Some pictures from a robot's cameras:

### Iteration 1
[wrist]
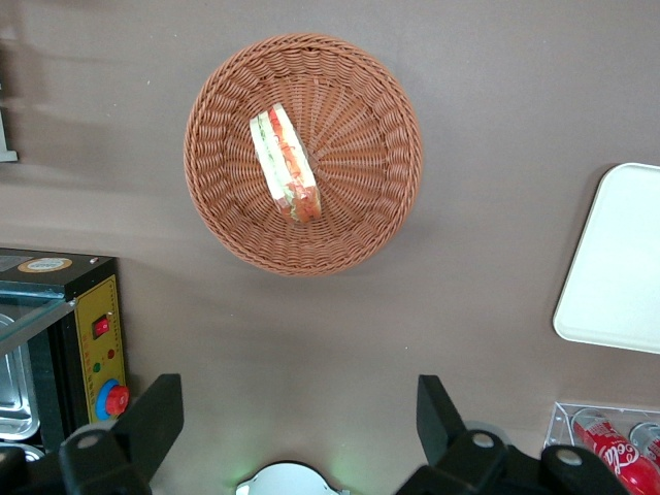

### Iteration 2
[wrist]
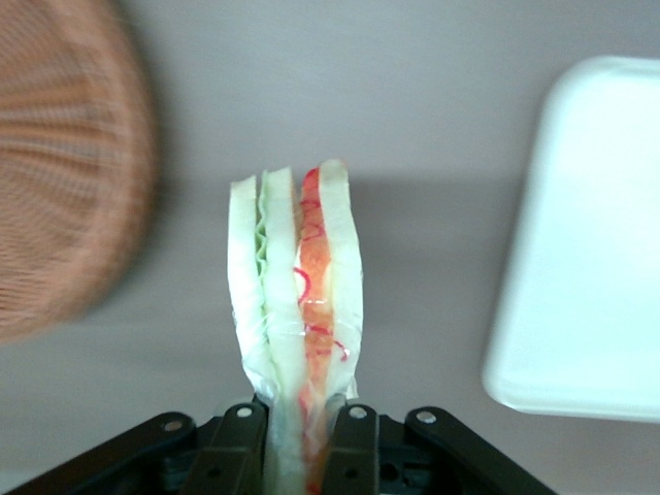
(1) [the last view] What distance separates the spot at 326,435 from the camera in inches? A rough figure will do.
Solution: 5
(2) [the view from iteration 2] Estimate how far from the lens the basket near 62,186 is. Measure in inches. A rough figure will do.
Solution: 11
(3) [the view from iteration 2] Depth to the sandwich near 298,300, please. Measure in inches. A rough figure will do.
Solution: 5
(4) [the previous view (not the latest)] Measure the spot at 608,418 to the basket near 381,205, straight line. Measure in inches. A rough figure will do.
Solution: 20
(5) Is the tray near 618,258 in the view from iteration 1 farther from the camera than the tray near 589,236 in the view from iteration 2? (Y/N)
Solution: Y
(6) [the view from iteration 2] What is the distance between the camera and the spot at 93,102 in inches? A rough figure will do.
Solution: 10
